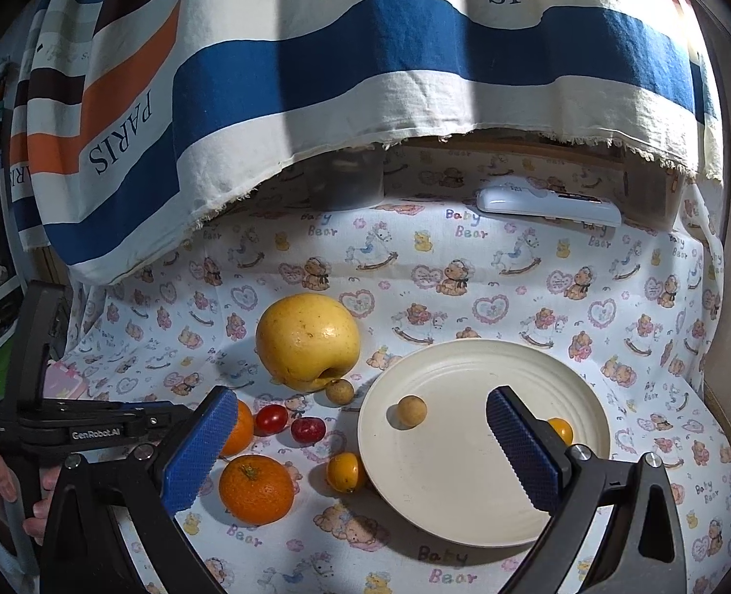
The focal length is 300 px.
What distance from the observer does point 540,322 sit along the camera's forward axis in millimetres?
266

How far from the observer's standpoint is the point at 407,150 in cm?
33.8

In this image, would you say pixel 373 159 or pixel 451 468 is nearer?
pixel 451 468

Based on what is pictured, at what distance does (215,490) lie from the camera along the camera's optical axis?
16.8cm

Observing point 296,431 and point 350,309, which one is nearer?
point 296,431

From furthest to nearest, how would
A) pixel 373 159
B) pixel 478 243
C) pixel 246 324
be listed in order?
pixel 246 324
pixel 373 159
pixel 478 243

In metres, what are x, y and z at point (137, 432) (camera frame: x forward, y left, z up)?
(0.131, 0.141, -0.084)

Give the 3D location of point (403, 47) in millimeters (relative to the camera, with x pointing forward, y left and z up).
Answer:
(140, -25, 159)

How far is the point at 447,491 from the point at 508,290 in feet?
0.607

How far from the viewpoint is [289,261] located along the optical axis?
0.286 metres

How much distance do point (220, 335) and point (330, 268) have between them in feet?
0.583

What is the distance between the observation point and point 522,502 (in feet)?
0.464

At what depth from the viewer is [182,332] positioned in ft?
1.159

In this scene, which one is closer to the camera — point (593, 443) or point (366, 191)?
point (593, 443)

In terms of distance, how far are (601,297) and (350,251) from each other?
0.860 ft

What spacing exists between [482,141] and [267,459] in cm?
40.7

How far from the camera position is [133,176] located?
22.5cm

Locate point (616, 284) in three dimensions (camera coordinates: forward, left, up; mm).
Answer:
(227, -259, 14)

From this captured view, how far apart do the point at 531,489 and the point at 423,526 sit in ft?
0.300

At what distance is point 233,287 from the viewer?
31.9 cm

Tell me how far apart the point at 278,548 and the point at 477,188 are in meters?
0.373

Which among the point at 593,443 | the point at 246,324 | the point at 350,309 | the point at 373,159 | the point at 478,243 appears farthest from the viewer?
the point at 246,324

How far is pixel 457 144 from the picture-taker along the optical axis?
1.083 feet
